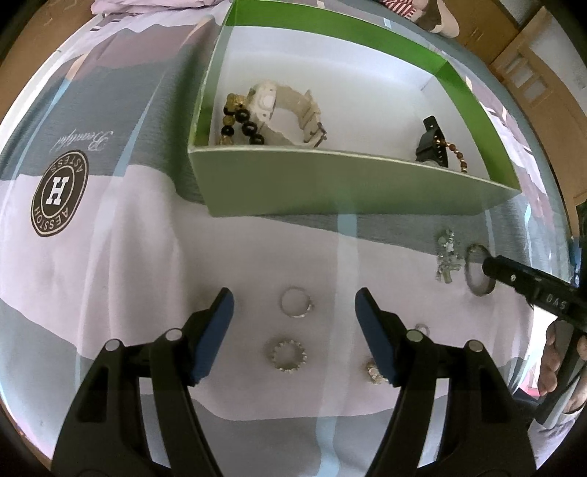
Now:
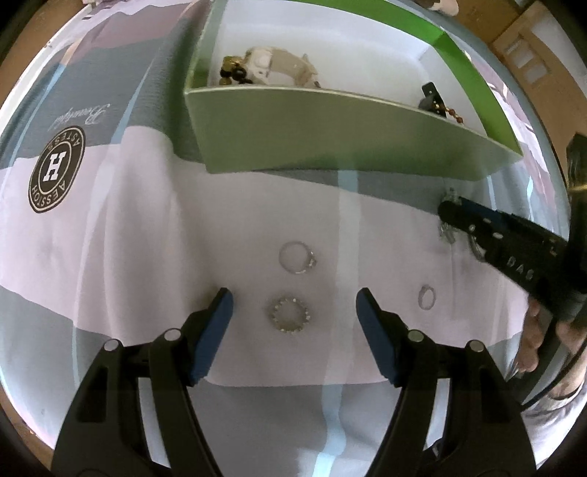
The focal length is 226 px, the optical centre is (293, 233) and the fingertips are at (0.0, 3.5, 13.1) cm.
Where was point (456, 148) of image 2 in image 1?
[455, 191]
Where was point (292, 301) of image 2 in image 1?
[290, 343]
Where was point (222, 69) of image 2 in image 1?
[226, 107]
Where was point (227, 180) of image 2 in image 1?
[228, 226]
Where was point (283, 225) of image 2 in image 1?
[283, 271]
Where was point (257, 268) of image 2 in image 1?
[257, 312]
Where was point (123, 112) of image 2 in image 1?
[126, 143]
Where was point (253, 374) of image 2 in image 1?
[251, 409]
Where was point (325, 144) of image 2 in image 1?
[325, 192]
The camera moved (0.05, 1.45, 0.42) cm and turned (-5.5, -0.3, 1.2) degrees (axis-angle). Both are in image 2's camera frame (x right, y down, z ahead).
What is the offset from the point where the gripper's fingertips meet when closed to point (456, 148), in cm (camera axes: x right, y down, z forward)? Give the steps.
In image 1: (455, 191)
Lens distortion: too large to triangulate
Estimated depth ≈ 11.7 cm
Right of the camera ≈ 11.2 cm
Down from the camera ≈ -5.8 cm
From the fingertips = (right, down, depth) − fingertips = (11.2, -5.8, 11.7) − (0.0, 3.5, 13.1) = (11.2, -9.3, -1.4) cm
If I closed now, would that point be between the fingertips? no
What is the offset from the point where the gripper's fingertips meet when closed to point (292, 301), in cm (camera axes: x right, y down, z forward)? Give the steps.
In image 1: (290, 343)
Lens distortion: too large to triangulate
Estimated depth ≈ 12.6 cm
Right of the camera = (x − centre x) × depth / focal length = (292 − 293) × 12.6 / 226 = -0.1 cm
Down from the camera = (y − centre y) × depth / focal length = (301 − 233) × 12.6 / 226 = 3.8 cm
From the fingertips = (right, down, depth) − fingertips = (-0.1, 3.8, 12.6) − (0.0, 3.5, 13.1) = (-0.1, 0.3, -0.5) cm
If I closed now, would that point be between the fingertips? yes
